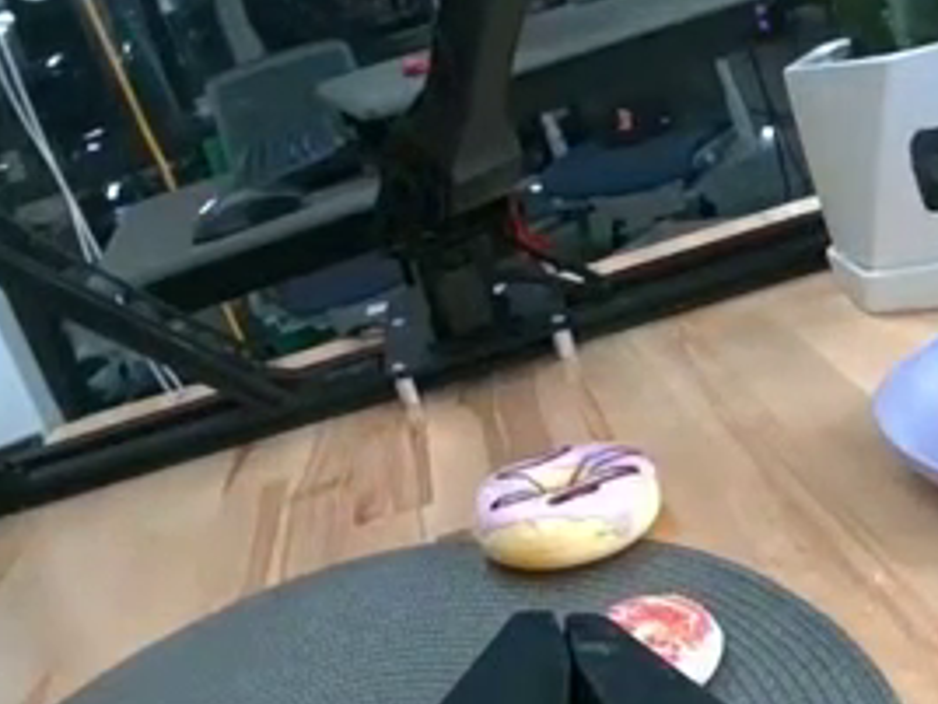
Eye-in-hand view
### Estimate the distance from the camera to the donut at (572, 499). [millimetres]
473

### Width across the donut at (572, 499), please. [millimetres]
77

